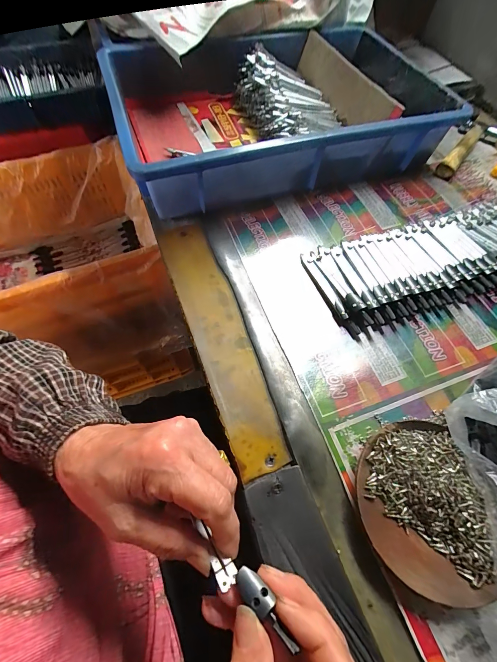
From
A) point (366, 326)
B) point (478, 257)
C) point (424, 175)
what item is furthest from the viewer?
point (424, 175)

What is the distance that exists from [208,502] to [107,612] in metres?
0.176

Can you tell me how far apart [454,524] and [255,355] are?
0.197 metres

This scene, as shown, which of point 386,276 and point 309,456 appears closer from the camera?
point 309,456

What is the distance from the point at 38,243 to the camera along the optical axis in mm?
726

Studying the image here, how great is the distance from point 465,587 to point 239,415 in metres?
0.192

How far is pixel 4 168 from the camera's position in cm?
58.7

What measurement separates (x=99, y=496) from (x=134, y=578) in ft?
0.580

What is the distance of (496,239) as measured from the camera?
0.335 metres

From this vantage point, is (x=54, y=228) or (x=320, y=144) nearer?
(x=320, y=144)

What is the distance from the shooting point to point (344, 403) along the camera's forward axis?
0.262m

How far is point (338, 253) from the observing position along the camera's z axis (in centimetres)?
33.4

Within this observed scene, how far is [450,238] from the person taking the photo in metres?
0.345

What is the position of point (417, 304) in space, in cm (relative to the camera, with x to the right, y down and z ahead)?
(18.0, -2.9, 30.6)

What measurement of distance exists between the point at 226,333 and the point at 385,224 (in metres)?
0.256

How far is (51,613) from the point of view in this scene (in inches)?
7.49

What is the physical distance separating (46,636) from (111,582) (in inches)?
2.67

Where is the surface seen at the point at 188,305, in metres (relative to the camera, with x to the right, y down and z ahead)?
(-0.064, -0.028, 0.307)

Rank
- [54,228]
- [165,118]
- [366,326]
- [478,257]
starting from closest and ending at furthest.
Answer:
[366,326]
[478,257]
[165,118]
[54,228]

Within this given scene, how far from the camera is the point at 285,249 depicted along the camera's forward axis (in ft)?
1.131

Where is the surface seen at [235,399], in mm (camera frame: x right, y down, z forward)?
(-12, 62, 258)

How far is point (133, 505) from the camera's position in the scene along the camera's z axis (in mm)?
161

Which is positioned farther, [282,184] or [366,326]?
[282,184]
